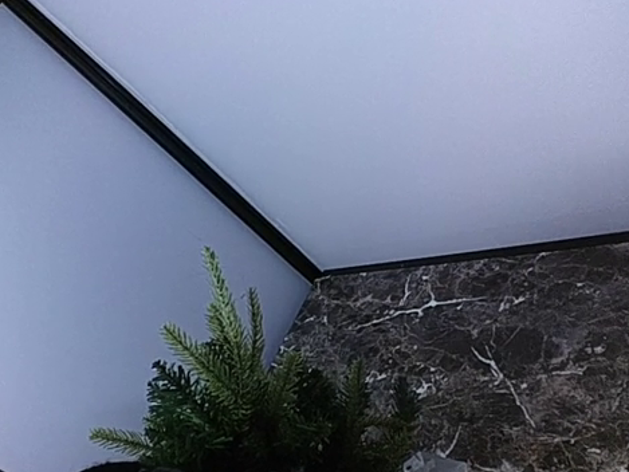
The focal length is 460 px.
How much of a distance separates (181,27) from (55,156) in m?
0.343

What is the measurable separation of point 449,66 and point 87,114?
673 mm

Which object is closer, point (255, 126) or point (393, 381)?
point (393, 381)

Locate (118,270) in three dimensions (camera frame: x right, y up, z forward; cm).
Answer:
(-37.0, -6.2, 81.4)

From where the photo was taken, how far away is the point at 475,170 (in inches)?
25.51

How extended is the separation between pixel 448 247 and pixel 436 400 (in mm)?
306

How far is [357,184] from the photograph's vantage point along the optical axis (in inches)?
31.33

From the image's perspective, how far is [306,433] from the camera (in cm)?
29.1

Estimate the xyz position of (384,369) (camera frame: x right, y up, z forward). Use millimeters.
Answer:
(116, -216, 724)

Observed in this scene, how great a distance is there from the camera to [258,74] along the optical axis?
684 mm

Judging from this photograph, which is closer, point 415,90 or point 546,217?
point 415,90

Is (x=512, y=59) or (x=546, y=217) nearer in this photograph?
(x=512, y=59)

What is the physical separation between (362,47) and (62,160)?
580 millimetres

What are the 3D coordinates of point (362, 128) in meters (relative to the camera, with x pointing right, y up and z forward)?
(0.074, 0.164, 0.684)

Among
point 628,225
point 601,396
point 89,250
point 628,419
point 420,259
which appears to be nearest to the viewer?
point 628,419

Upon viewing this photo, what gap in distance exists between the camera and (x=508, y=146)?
0.586 meters

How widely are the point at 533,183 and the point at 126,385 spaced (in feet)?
2.557

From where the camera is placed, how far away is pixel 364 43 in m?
0.562

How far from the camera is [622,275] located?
20.69 inches

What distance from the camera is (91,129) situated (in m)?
0.814

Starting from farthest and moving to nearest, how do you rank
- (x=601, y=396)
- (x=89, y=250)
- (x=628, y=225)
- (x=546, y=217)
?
1. (x=89, y=250)
2. (x=546, y=217)
3. (x=628, y=225)
4. (x=601, y=396)

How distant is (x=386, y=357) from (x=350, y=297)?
0.200m

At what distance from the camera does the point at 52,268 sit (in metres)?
0.729
